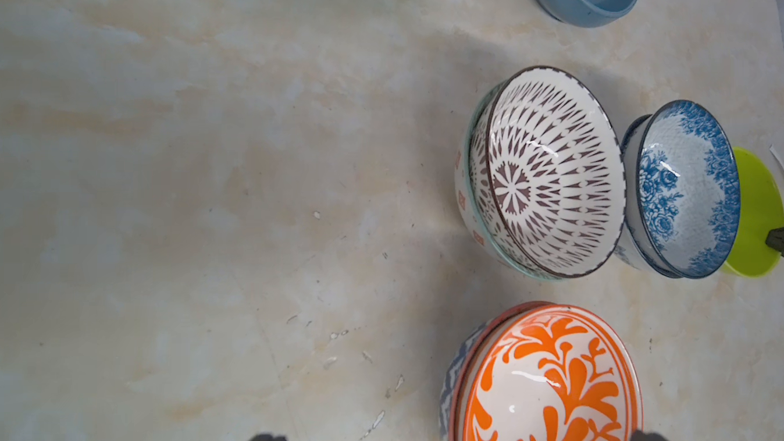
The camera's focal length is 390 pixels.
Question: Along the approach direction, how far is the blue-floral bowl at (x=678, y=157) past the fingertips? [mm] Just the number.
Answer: 232

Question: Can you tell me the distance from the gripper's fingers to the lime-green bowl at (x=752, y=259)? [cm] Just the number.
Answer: 37.6

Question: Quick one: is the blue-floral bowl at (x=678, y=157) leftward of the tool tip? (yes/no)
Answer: no

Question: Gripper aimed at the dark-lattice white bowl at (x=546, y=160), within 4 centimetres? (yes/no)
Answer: no

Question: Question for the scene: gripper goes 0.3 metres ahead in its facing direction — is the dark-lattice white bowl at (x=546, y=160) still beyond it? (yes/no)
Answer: no

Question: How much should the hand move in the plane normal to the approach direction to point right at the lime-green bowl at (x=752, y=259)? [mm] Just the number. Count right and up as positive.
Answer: 278, -101

